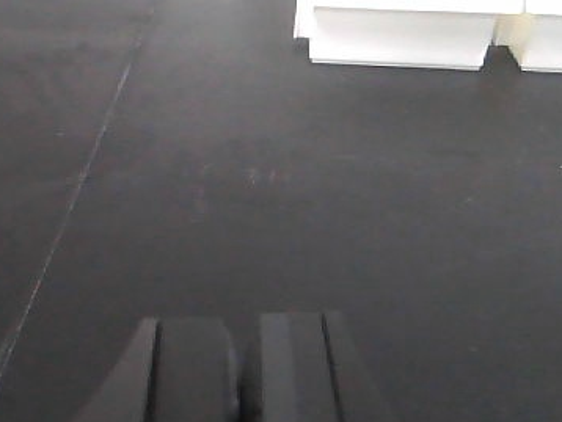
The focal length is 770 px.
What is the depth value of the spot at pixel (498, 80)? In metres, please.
0.572m
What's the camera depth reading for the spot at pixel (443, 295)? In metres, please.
0.370m
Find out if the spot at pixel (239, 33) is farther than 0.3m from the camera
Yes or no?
Yes
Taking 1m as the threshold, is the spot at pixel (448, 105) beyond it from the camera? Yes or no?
No
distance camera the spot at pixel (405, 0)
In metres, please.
0.539m
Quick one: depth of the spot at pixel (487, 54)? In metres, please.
0.611m
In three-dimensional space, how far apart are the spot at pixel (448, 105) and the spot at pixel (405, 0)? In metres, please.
0.079m
